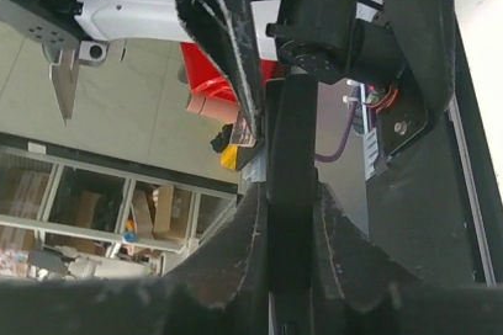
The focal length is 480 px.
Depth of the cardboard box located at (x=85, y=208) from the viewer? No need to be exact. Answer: 2577 millimetres, roughly.
